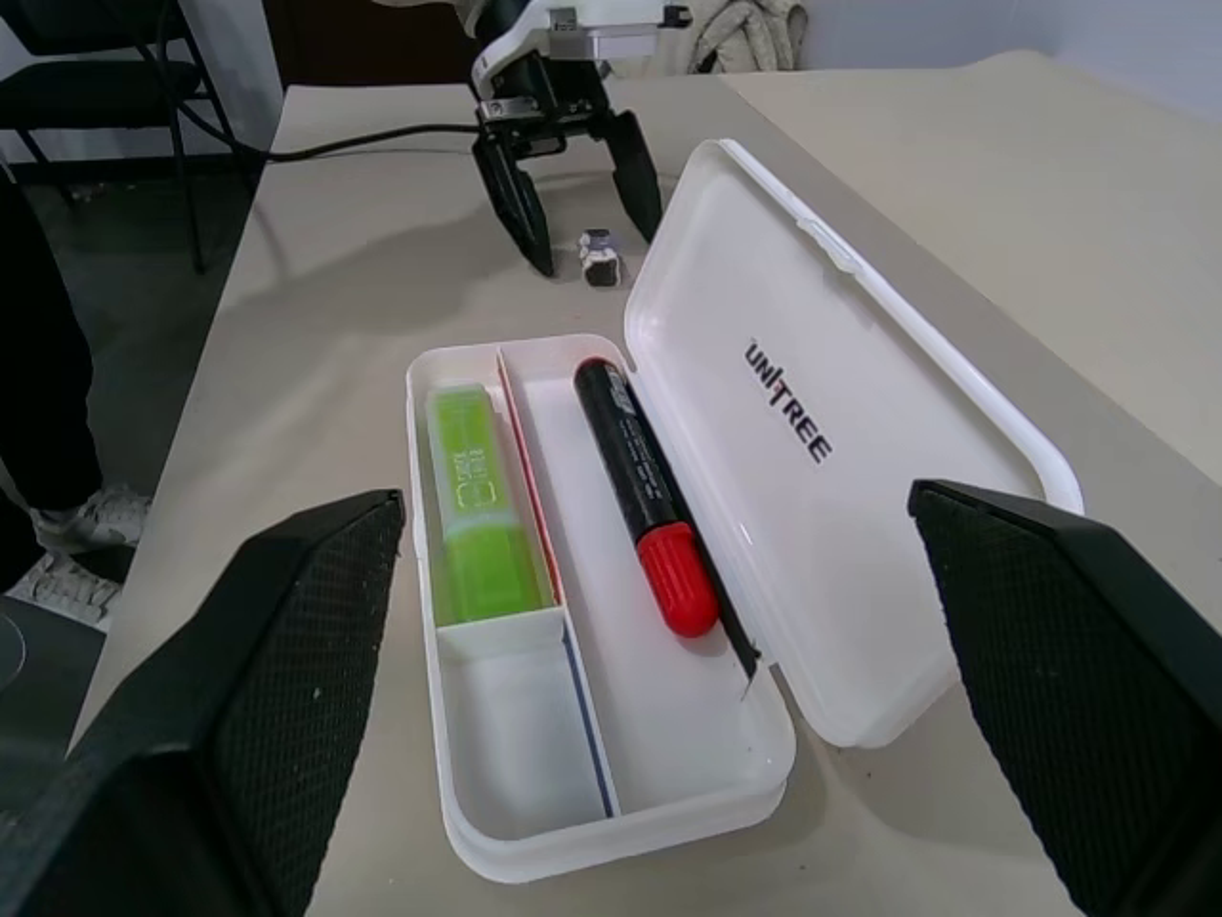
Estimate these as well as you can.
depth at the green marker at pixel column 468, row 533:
0.18 metres
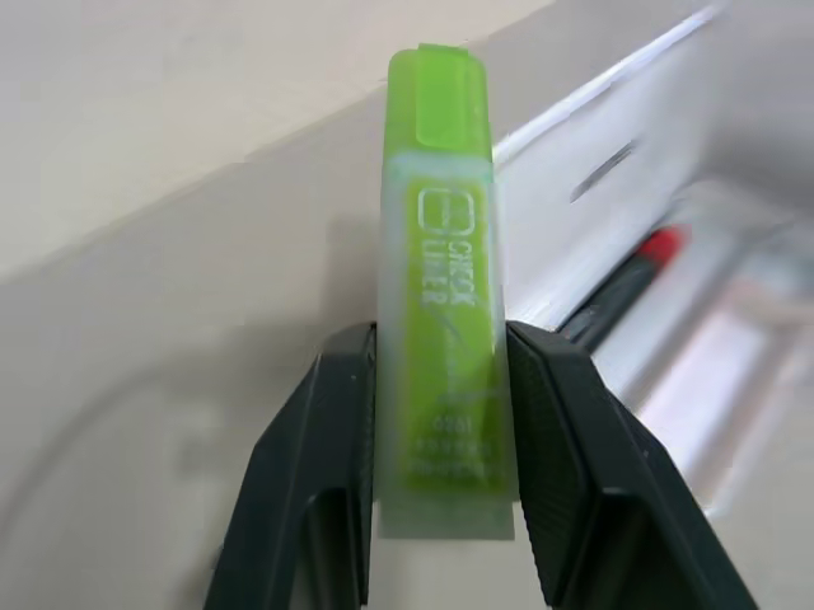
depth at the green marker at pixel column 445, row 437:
0.08 metres
